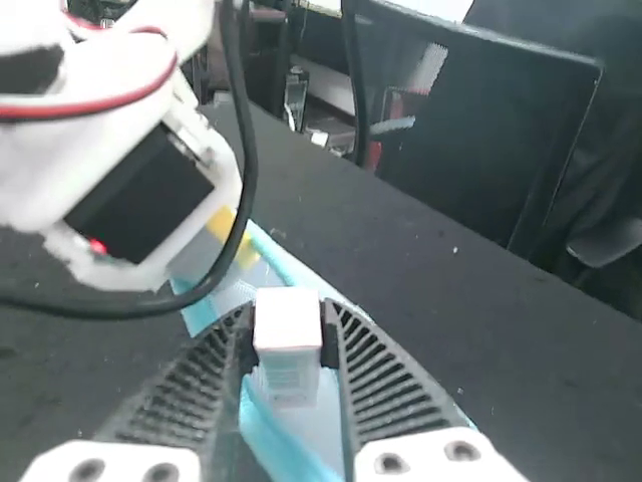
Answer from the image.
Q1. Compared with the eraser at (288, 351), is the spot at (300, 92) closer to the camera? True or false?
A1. False

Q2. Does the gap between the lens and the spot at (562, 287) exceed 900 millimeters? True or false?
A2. False

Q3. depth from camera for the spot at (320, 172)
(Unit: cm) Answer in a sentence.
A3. In camera coordinates, the spot at (320, 172) has a depth of 53.3 centimeters.

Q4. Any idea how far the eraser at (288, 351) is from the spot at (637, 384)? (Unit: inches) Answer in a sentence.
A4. In the real scene, the eraser at (288, 351) and the spot at (637, 384) are separated by 13.6 inches, point to point.

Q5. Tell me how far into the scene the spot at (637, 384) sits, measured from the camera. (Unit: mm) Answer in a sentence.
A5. Measured from the camera, the spot at (637, 384) is 342 millimeters away.

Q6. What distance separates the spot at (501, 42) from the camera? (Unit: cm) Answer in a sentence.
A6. In this image, the depth of the spot at (501, 42) is roughly 57.5 centimeters.

